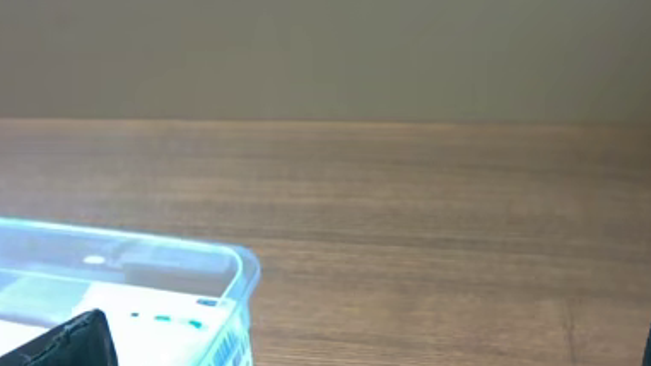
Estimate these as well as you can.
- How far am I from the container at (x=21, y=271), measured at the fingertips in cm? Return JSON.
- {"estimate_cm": 29.5}
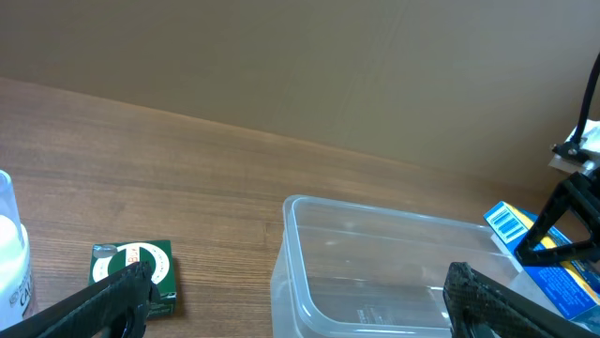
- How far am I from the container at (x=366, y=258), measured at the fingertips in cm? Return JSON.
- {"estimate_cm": 26.2}
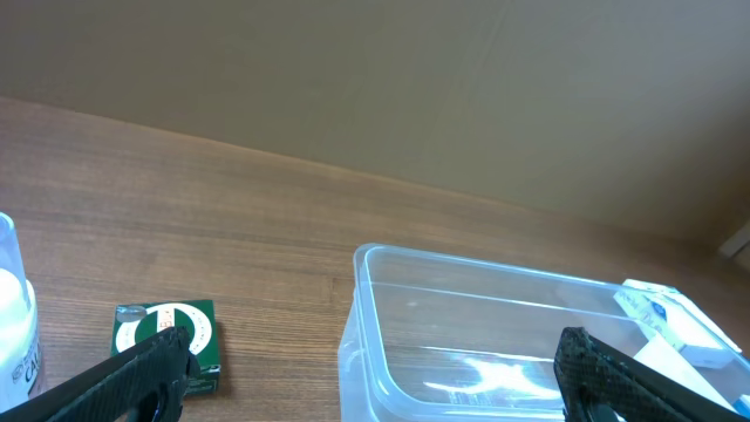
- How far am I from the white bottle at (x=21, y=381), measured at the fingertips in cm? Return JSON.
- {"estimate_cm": 16.0}
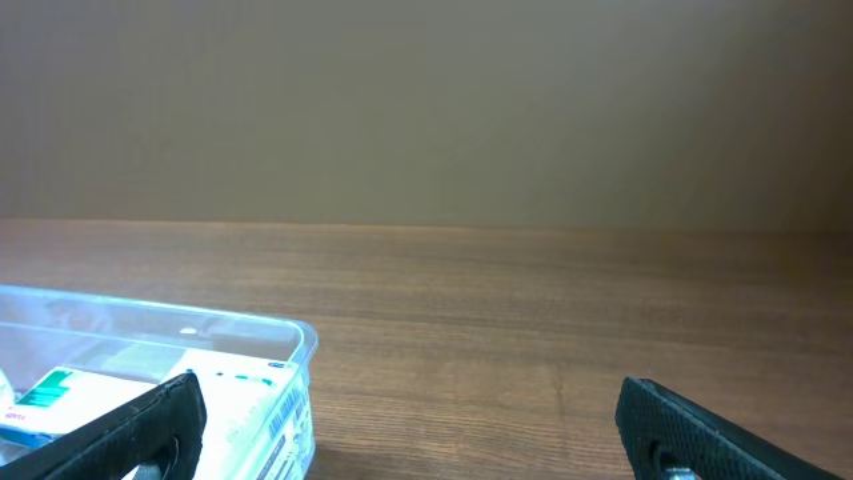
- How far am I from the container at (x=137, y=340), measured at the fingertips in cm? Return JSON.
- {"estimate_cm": 29.1}
